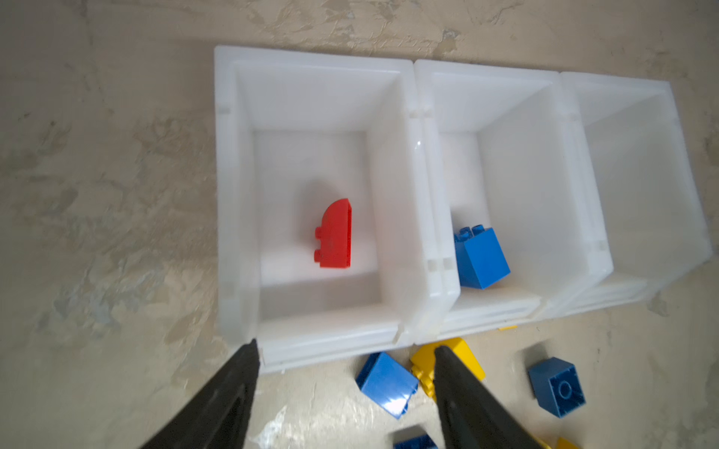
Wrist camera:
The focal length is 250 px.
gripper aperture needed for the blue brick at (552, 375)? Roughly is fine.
4 centimetres

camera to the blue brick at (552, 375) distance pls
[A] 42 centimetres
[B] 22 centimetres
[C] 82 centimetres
B

